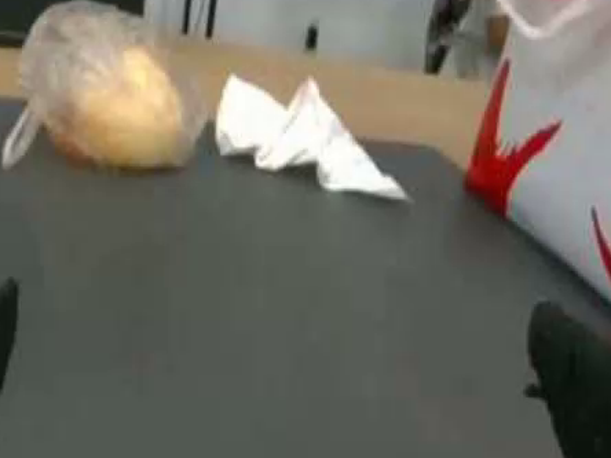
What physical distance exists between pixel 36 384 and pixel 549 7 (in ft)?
1.127

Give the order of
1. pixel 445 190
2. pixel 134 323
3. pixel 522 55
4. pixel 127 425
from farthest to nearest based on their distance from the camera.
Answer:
1. pixel 445 190
2. pixel 522 55
3. pixel 134 323
4. pixel 127 425

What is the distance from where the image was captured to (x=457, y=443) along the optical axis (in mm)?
291

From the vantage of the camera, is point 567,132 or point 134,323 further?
point 567,132

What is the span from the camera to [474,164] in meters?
0.577

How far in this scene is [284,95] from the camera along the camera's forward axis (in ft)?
2.280

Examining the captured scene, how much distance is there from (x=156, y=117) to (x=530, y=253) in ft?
0.886

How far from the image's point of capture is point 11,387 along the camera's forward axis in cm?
24.3

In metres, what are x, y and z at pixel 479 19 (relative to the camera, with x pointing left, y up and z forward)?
(-0.588, 0.532, 2.464)

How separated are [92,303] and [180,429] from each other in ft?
0.257

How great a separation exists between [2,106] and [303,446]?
32.3 cm

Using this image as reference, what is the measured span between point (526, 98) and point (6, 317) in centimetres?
43.9

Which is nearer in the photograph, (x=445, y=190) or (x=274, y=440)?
(x=274, y=440)

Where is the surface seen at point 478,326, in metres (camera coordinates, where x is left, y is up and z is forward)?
(-0.095, -0.042, 0.384)

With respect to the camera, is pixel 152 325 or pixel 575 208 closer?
pixel 152 325

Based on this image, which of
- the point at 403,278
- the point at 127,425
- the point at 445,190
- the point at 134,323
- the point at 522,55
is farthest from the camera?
the point at 445,190

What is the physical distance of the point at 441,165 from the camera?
61.8 cm

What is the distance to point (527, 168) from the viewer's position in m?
0.497

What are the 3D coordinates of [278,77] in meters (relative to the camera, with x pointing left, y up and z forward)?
(0.031, 0.121, 0.743)

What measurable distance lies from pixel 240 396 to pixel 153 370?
0.123ft

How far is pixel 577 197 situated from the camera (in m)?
0.450

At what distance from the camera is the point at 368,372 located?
0.318 meters

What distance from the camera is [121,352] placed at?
0.279 meters
